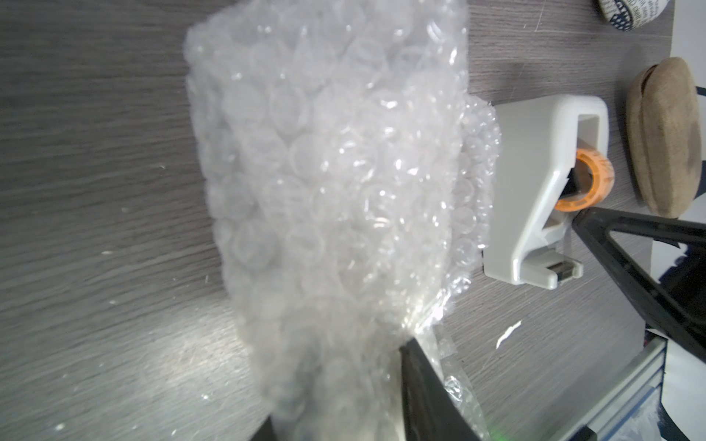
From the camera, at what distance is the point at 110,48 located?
0.088 metres

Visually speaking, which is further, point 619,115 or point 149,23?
point 619,115

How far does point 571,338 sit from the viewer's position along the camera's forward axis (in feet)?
0.822

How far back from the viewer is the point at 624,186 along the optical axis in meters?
0.252

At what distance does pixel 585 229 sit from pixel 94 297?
0.246 m

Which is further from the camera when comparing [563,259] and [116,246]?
[563,259]

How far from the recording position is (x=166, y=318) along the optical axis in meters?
0.107

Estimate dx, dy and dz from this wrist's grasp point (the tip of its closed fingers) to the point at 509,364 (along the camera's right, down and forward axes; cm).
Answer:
(13.2, 7.1, 11.8)

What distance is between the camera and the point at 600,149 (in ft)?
0.452

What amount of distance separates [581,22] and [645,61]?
112 mm

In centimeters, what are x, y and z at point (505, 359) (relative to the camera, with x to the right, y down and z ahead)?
(12.7, 11.5, 21.0)

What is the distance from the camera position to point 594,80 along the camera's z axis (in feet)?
0.671

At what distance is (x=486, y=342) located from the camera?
0.196 metres

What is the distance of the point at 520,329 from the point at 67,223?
29.1 cm

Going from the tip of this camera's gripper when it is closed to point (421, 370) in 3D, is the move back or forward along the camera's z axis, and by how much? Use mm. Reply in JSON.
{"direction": "back", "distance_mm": 21}

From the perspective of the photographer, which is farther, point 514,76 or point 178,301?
point 514,76

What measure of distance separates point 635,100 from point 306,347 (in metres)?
0.313

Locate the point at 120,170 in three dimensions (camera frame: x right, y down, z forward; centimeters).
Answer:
(-9.0, -1.6, 9.4)

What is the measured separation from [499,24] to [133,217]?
220mm

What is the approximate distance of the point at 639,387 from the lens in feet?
1.105

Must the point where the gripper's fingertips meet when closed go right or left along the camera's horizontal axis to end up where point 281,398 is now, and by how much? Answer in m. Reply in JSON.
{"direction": "left", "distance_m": 0.020}

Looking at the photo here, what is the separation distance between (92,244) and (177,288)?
0.106 feet

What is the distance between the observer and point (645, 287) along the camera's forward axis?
133 mm

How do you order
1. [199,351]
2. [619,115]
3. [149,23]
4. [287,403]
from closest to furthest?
[287,403], [149,23], [199,351], [619,115]

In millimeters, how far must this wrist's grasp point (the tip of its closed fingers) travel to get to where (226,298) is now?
66

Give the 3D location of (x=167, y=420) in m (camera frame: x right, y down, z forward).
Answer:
(-0.086, 0.088, 0.112)

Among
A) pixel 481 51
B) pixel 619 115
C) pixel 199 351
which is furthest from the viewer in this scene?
pixel 619 115
